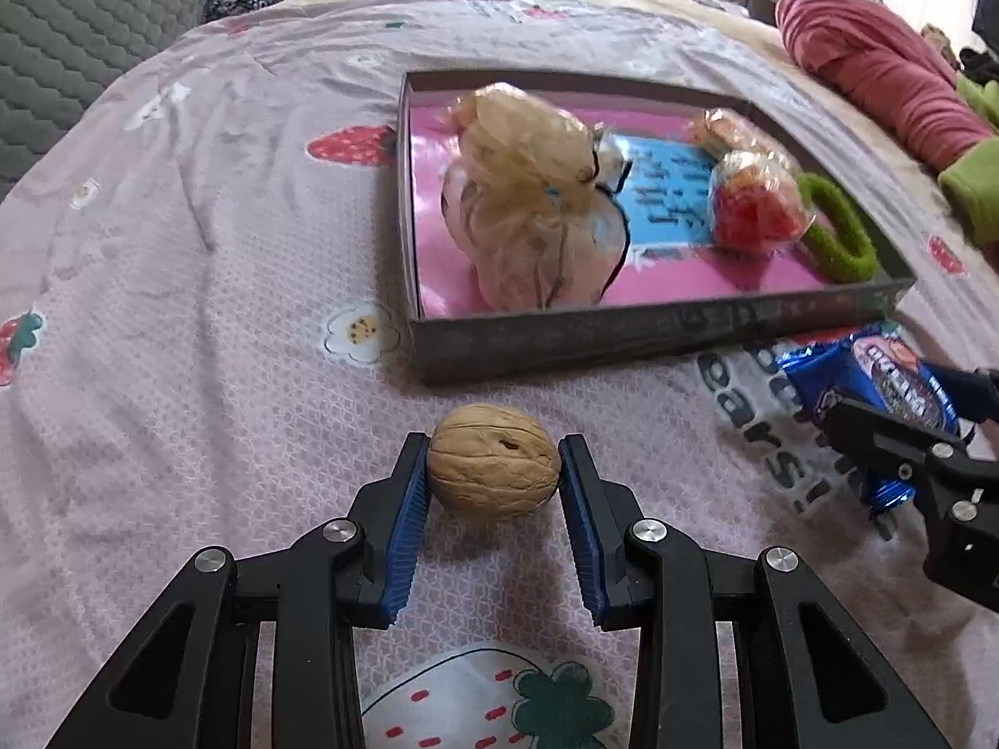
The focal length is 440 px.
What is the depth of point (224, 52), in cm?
38.9
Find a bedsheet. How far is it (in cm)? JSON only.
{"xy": [170, 307], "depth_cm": 16.3}
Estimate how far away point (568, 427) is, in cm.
15.6
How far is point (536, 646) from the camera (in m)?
0.10
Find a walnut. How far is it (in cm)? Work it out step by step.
Pixel: (493, 470)
Opposite edges: (426, 462), (560, 462)
Apparent size = 560 - 426 = 134 px
True size ≈ 3.3 cm
Depth = focal length * true size / apparent size = 440 * 3.3 / 134 = 10.8 cm
